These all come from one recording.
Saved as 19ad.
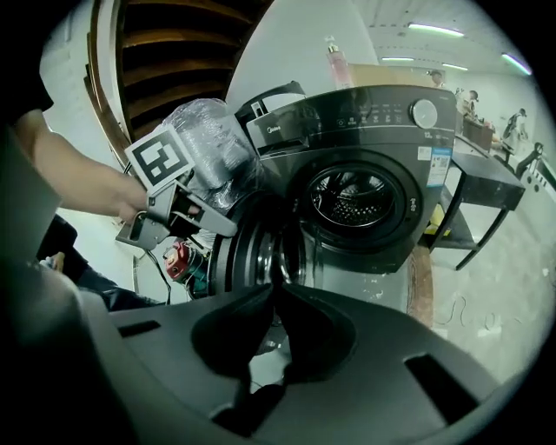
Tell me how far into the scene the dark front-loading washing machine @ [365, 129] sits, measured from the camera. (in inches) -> 9.2
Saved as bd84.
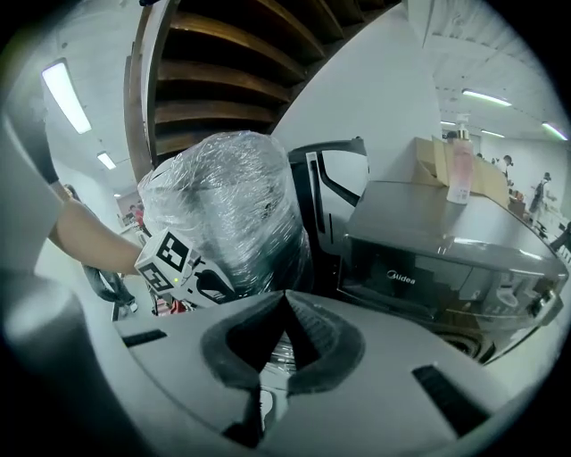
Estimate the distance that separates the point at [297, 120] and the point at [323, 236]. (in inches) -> 47.3
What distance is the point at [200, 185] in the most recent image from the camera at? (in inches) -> 10.1
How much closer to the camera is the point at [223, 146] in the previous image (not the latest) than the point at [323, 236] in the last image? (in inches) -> 17.7
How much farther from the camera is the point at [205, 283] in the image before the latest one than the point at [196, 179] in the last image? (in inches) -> 25.3
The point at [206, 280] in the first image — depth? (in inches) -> 35.6
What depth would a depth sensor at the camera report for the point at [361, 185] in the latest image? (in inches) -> 30.7
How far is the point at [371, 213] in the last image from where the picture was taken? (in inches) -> 10.0
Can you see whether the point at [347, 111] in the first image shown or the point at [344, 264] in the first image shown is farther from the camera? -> point at [344, 264] in the first image shown
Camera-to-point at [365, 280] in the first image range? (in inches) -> 24.7
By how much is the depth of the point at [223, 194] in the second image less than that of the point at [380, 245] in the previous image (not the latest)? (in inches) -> 7.4
